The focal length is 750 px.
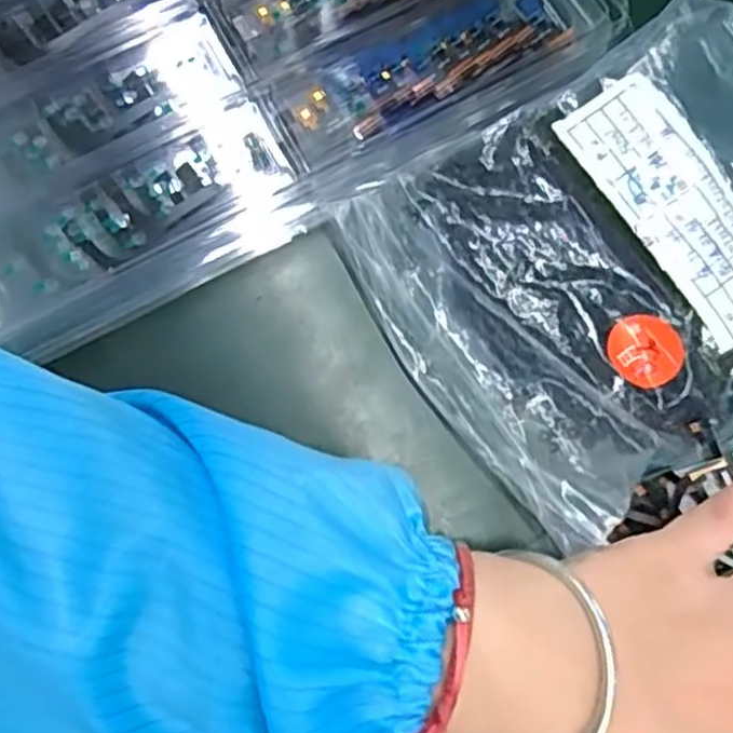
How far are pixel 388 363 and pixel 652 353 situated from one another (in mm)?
91

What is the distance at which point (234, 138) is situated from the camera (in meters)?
0.262

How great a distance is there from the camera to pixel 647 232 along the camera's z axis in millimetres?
264

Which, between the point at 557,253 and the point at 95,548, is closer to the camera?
the point at 95,548

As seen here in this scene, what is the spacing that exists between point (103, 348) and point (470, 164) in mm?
154

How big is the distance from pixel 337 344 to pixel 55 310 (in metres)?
0.103

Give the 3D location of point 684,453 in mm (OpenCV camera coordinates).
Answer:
(108, 28, 273)

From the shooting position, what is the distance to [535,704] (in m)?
0.230

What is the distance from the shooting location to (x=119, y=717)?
21.8cm

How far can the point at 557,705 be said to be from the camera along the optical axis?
22.9 cm

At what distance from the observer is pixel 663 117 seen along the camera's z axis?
0.262 metres

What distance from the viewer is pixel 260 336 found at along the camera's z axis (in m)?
0.282

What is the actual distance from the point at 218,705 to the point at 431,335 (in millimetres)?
134

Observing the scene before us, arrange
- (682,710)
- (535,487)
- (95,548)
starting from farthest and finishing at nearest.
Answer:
(535,487), (682,710), (95,548)

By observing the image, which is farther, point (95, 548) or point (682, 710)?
point (682, 710)

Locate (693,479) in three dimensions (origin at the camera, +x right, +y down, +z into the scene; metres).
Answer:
(0.111, 0.036, 0.273)

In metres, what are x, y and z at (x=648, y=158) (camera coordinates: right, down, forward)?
(0.099, -0.074, 0.264)

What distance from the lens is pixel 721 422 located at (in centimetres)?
27.5

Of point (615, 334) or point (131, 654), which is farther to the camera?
point (615, 334)

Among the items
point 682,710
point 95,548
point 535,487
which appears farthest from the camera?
point 535,487

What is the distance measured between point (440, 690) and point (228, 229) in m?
0.160

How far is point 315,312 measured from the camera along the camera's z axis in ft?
0.913

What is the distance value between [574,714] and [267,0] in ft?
0.839
